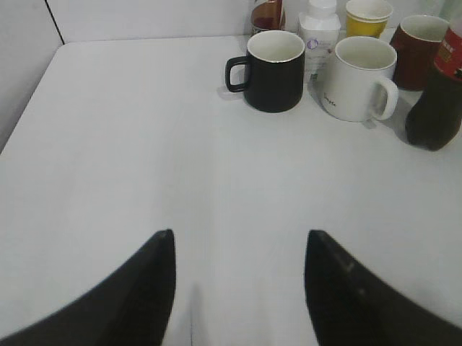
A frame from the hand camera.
Does a 20cm opening suffice to grasp the cup at (275, 89) across its width? Reply YES or NO.
YES

So how far is the cup at (275, 89) from the bottle at (318, 23)? (Unit: centimeters)
~12.9cm

How much distance separates the camera from the cup at (275, 89)? (Unit: centimeters)
~46.8cm

Compute the depth of the bottle at (318, 23) in camera coordinates. (Unit: centimeters)
~51.0cm

